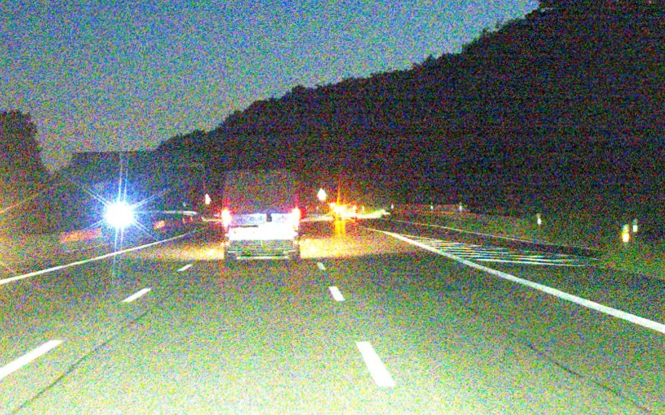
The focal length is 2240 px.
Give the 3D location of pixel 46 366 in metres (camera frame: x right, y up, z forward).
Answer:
(-2.84, -1.58, 22.20)

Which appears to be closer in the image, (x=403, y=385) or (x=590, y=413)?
(x=590, y=413)

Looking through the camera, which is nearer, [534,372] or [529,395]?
[529,395]

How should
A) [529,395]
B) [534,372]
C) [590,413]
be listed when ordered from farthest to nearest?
1. [534,372]
2. [529,395]
3. [590,413]

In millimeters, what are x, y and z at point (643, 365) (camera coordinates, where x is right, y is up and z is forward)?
(3105, -1570, 22478)

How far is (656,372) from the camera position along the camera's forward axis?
2147 cm

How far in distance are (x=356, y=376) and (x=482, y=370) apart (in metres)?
1.59

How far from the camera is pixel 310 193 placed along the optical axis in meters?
56.7

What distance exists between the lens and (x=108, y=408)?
1762 centimetres

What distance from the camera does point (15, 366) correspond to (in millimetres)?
22238

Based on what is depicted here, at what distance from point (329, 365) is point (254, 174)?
34267 millimetres

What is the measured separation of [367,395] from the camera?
61.7ft

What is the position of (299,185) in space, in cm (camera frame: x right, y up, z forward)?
(-84, 55, 5669)

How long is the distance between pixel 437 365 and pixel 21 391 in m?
5.09

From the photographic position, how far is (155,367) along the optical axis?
72.4 feet

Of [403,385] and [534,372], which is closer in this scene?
[403,385]

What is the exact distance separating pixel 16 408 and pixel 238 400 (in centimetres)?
192

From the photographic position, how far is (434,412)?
17.3 metres

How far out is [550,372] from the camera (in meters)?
21.5

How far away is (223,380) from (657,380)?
396cm

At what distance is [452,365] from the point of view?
74.3 ft

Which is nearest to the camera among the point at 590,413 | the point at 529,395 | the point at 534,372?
the point at 590,413

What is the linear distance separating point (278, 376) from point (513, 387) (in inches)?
94.9
